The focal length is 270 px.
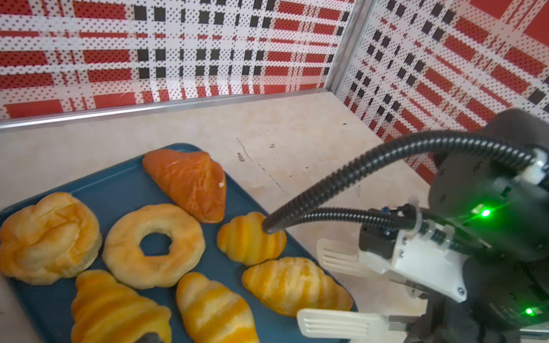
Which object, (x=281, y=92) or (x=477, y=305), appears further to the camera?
(x=281, y=92)

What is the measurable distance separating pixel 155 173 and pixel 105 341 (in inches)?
8.26

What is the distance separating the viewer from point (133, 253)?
0.311 metres

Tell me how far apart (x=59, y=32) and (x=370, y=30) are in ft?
2.102

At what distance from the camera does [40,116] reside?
1.597ft

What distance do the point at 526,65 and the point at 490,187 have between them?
0.518 m

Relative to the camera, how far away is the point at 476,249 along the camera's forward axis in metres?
0.207

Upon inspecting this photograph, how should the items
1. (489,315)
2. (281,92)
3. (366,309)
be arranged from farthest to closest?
(281,92) → (366,309) → (489,315)

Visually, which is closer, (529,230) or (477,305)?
(529,230)

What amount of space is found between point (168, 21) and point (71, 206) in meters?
0.345

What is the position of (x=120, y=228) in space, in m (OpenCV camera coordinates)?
(-0.174, 0.062, 0.325)

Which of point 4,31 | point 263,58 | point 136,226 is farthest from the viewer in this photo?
point 263,58

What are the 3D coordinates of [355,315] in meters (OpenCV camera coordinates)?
(0.077, 0.128, 0.247)

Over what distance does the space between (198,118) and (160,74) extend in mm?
112

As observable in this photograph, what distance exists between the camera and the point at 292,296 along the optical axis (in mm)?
310

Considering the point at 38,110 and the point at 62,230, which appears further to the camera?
the point at 38,110

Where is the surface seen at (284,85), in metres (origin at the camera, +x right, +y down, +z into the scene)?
(0.032, -0.211, 0.754)

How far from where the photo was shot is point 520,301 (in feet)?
0.549

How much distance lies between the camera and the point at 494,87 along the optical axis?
52.5cm

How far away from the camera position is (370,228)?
0.752 feet

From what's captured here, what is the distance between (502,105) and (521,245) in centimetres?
50.7

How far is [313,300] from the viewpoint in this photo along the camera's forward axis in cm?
31.1

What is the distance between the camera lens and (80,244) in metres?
0.297
